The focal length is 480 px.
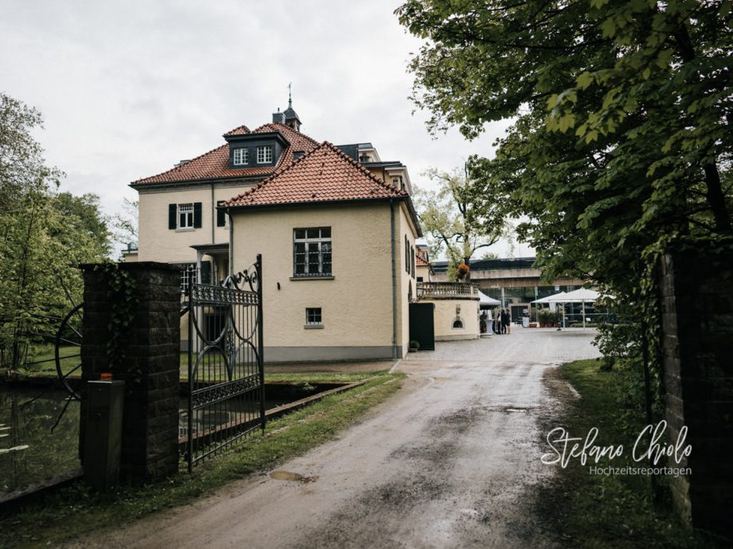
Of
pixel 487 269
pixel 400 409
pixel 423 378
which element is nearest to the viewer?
pixel 400 409

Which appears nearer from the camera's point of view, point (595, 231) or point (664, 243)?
point (664, 243)

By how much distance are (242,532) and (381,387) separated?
24.1ft

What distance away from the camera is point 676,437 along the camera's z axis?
11.9 ft

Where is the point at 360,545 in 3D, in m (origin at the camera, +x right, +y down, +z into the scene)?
(-0.05, 2.01, 3.55)

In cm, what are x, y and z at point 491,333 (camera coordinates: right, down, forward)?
(882, 422, 3417)

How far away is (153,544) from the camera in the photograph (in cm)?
355

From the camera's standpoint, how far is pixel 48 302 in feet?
64.2

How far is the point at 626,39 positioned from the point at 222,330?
509 centimetres

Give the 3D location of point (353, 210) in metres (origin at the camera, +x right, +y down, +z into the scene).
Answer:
(-0.50, -2.40, 17.98)

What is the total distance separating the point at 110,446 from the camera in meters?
4.46

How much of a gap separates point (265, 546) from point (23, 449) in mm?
6793

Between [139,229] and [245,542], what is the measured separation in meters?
26.8

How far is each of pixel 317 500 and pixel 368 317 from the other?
13218 millimetres

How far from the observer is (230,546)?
11.6 ft

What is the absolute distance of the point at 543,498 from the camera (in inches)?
173

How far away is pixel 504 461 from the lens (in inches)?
216

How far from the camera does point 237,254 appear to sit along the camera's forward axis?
18.6m

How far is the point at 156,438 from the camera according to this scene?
15.5 feet

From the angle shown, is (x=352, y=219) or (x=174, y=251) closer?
(x=352, y=219)

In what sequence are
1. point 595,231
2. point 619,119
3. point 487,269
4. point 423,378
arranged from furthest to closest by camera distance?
point 487,269 > point 423,378 > point 595,231 > point 619,119

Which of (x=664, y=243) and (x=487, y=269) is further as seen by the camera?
(x=487, y=269)

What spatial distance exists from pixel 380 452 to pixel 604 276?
396 centimetres
